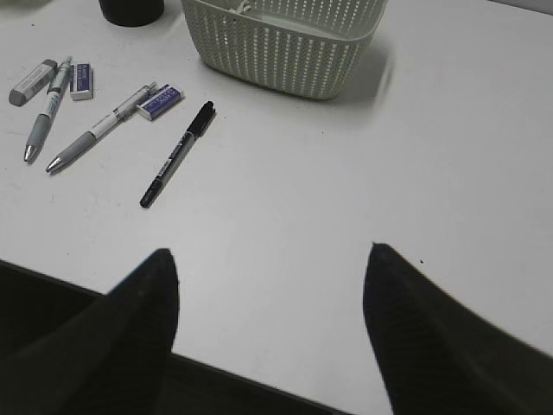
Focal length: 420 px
Query: From the fingertips, how would one move along the gripper's axes to arrive at the basket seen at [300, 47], in inches? Roughly is fine. Format: JSON Count left and up and forward as positive.
Result: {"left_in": -1, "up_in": 1, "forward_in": 13}
Query: Would you say the pen seen at [196, 129] is less than 20 inches from the gripper's fingertips? Format: JSON
Result: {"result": true}
